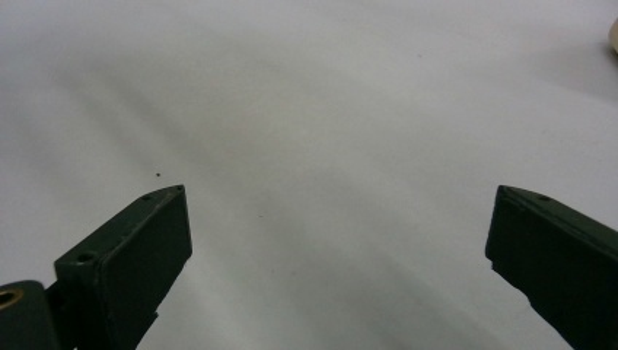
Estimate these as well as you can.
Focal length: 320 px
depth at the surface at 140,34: 0.267 meters
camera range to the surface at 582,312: 0.065 meters
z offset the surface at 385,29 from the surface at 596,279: 0.192 meters
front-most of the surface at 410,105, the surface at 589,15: the surface at 410,105
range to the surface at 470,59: 0.224 meters
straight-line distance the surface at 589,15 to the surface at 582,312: 0.298 meters
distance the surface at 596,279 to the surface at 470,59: 0.201 meters
